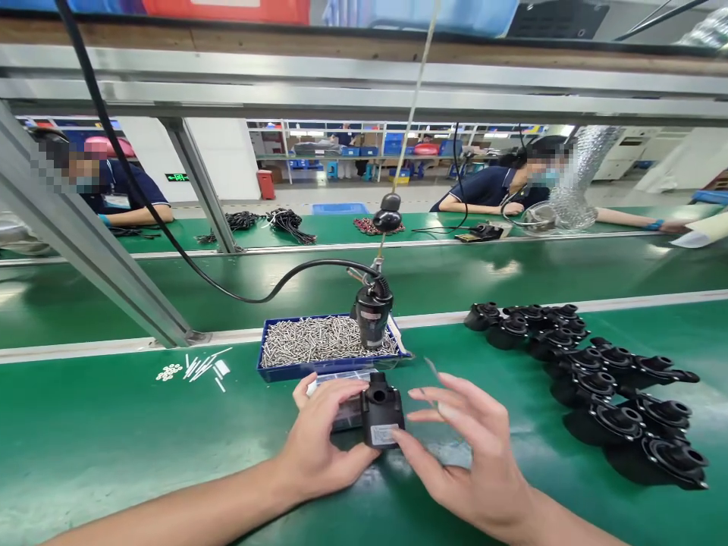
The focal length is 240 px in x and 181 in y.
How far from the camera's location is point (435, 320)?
53.6 cm

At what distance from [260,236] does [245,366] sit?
81.3 cm

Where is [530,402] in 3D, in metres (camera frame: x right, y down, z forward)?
(0.257, 0.266, 0.391)

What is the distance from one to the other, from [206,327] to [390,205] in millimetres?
910

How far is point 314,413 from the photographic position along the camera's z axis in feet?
0.80

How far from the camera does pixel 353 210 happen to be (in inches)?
64.61

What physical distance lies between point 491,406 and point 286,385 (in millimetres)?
302

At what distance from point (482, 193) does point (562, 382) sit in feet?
3.94

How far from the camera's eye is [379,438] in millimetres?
240

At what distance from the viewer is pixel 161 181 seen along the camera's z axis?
3.44 m

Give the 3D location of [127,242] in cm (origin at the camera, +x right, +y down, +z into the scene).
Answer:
(-93.5, -16.1, 85.6)

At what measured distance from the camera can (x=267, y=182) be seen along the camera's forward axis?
3801 mm

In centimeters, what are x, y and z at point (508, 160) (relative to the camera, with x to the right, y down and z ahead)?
(72.2, -75.0, 128.1)

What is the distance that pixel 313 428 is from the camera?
0.771 ft

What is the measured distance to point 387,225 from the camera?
0.596ft

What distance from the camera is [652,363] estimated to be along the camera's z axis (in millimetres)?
406
